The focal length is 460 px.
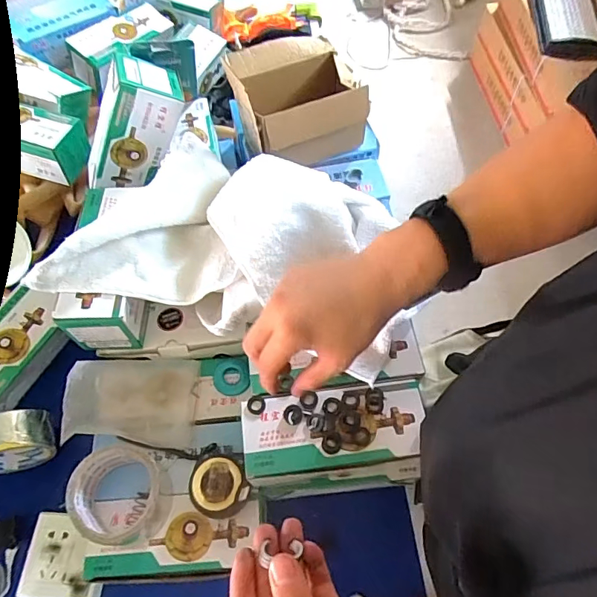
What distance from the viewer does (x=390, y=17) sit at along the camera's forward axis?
2.376 metres

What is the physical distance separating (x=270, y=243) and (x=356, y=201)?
12.7cm

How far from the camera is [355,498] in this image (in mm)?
565

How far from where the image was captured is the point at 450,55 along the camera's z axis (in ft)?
7.566

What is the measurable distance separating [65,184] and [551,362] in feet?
2.418

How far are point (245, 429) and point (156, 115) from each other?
386 millimetres

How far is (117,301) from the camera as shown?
1.578ft

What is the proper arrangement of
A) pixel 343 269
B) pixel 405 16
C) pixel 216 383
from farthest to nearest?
1. pixel 405 16
2. pixel 216 383
3. pixel 343 269

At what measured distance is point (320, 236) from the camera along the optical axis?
1.630ft

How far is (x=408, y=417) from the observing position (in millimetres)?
447

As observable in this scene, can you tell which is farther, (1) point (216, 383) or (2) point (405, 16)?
(2) point (405, 16)

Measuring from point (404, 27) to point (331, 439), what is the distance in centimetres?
250.5

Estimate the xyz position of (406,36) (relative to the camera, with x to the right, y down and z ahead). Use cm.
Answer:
(54.9, -133.8, 233.8)

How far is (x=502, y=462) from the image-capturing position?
0.288m

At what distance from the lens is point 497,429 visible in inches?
11.56

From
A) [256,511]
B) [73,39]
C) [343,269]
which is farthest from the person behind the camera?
[73,39]

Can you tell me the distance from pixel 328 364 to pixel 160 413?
10.34 inches

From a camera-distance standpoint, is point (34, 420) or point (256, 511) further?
point (34, 420)

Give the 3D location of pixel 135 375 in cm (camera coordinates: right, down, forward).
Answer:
(-19.0, 9.0, 53.4)

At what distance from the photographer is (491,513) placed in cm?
30.1

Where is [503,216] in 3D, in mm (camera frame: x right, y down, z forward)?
(153, -61, 343)

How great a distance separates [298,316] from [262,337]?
0.142 feet

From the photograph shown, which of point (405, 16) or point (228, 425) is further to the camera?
point (405, 16)
